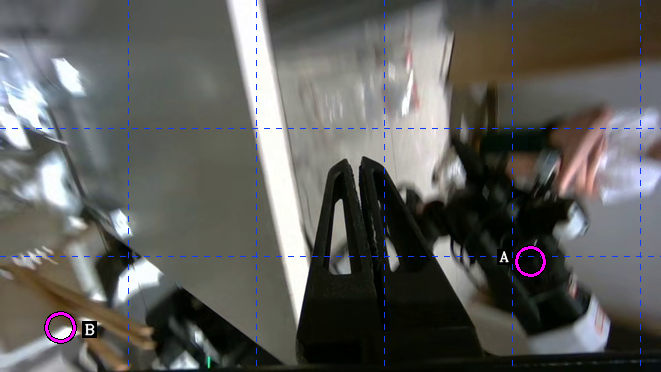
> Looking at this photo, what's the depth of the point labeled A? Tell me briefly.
Maybe 47.6 cm.
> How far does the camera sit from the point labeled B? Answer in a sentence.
The point labeled B sits about 28.9 cm away.
